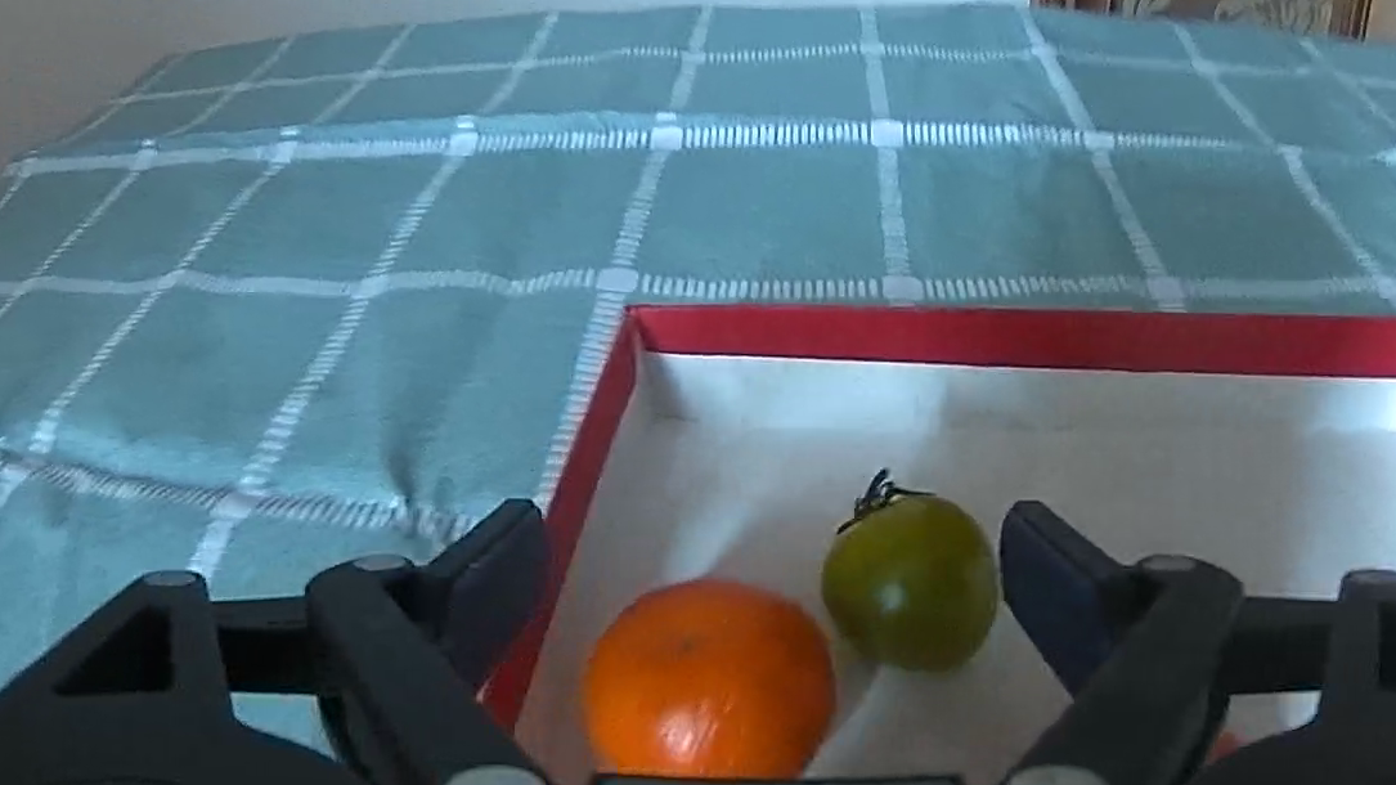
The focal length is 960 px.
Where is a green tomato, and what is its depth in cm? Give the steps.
Pixel: (907, 582)
Opposite edges: (874, 661), (951, 502)
Span in the image = √((951 - 874)² + (661 - 502)²) = 177 px
Physical span ≈ 3.4 cm
Distance from the camera = focal length × physical span / span in the image = 960 × 3.4 / 177 = 18.4 cm
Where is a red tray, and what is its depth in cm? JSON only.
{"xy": [1126, 341], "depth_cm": 23.2}
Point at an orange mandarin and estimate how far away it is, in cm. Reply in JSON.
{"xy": [708, 680], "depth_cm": 14.7}
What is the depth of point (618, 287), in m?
0.307
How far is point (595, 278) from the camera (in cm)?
31.1
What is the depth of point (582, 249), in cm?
32.6
